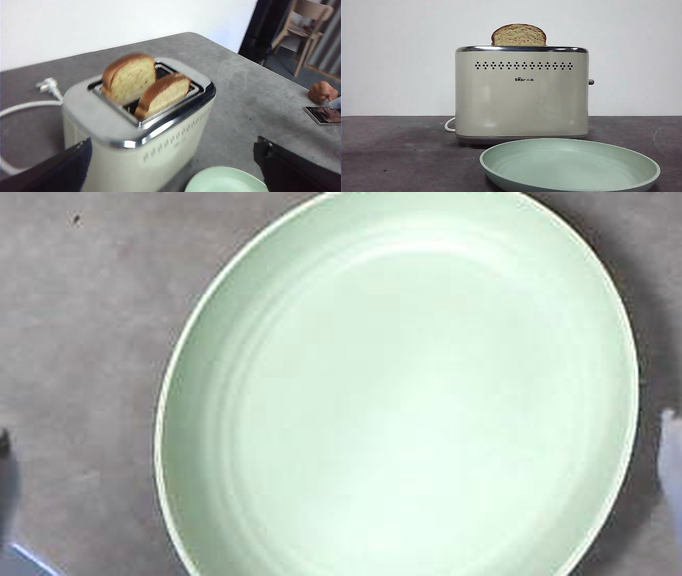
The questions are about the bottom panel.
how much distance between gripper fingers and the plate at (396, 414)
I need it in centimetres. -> 25.5
